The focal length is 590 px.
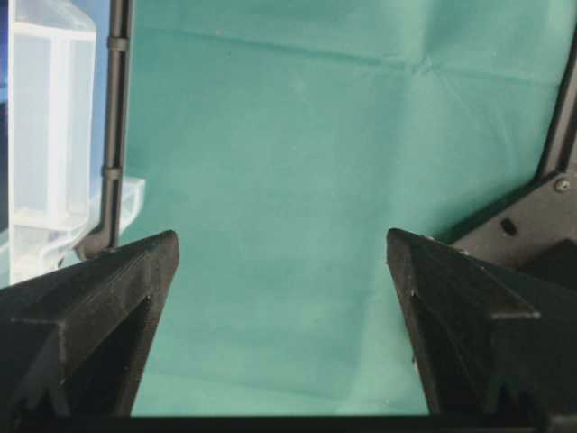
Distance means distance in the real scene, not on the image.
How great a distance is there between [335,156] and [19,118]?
0.689 ft

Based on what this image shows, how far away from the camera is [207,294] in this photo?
0.406 m

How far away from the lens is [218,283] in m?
0.403

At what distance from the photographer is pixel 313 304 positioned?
406mm

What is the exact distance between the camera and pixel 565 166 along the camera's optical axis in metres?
0.362

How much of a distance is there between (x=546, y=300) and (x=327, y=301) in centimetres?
31.0

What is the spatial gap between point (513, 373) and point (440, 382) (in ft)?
0.118

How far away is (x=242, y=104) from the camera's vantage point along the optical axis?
0.364 m

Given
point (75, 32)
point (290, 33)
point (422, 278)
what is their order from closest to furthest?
point (422, 278)
point (75, 32)
point (290, 33)

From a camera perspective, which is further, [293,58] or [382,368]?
[382,368]

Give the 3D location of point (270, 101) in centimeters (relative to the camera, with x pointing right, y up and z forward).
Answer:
(-0.9, 7.6, 36.3)

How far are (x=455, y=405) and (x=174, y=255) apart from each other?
81 millimetres

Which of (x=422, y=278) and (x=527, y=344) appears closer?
(x=527, y=344)

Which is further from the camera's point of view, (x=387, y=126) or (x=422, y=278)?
(x=387, y=126)

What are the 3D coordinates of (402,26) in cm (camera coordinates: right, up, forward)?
(7.0, 11.7, 34.7)

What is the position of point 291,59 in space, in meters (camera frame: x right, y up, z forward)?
(0.004, 0.100, 0.355)

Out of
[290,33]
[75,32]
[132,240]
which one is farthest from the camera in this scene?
[132,240]

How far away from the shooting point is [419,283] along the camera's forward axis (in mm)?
131

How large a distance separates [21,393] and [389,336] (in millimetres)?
353

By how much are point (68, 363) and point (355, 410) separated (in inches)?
14.37

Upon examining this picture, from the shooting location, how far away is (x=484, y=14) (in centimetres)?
34.4

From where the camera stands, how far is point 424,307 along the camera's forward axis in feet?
0.434

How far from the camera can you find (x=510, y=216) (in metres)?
0.359
